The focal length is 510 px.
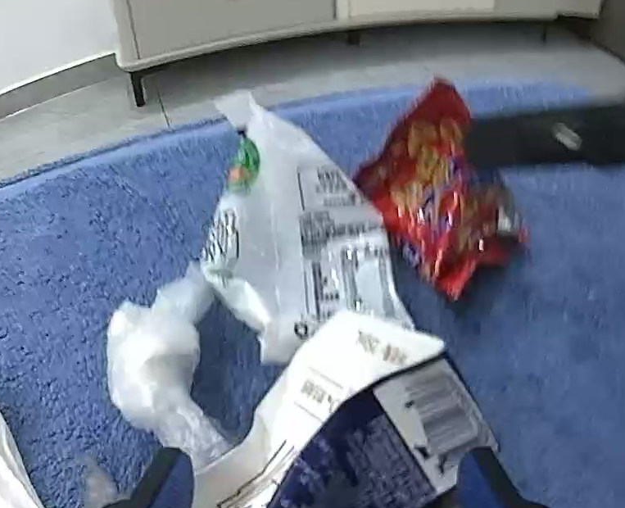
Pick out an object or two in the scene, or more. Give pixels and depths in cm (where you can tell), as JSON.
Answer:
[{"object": "blue rug", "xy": [621, 361], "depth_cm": 19.0}, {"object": "crumpled clear bag", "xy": [162, 361]}, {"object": "clear printed bag", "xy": [301, 247]}, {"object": "blue-and-white wrapper", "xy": [334, 468]}, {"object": "red snack bag", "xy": [441, 197], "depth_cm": 20.0}]

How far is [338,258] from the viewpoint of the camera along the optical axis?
196 mm

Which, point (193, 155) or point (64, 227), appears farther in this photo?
point (193, 155)

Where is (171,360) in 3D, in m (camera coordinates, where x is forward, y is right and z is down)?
(0.169, -0.050, 0.036)

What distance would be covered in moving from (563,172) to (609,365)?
0.15 m

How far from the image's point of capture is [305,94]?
4.449 ft

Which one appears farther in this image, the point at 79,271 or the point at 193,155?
the point at 193,155

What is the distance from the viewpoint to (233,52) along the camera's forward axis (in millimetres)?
1603

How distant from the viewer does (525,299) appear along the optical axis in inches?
8.54

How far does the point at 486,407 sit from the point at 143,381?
12.8cm

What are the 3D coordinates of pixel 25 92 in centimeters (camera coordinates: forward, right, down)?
(144.0, -95.9, -57.7)

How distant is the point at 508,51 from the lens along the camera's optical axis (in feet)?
5.30

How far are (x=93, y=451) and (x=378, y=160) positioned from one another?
0.17 meters

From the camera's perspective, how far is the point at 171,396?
0.16m

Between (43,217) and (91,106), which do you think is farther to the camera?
(91,106)

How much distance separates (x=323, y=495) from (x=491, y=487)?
0.04 m

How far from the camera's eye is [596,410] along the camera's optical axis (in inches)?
6.86

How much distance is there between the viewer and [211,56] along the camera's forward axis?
1.59 metres
